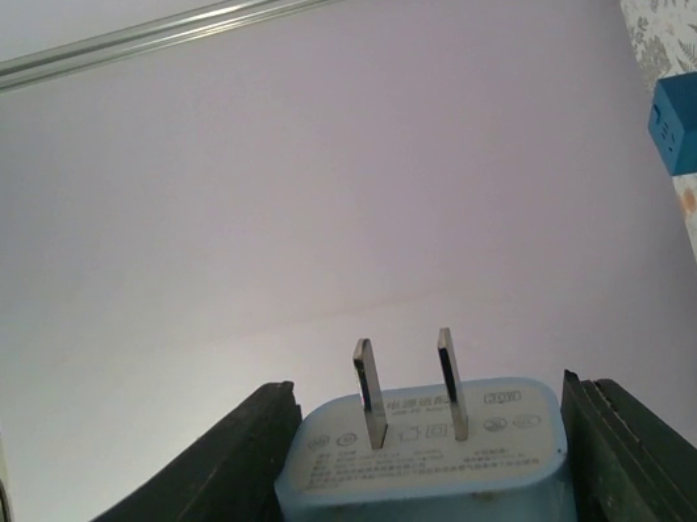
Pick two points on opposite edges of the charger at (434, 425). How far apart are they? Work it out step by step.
True size ≈ 4.1 cm
Edges: (301, 425), (563, 425)
Apparent size = 563 − 301 = 262 px
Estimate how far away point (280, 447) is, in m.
0.088
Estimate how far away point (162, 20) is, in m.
0.783
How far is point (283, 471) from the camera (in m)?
0.087
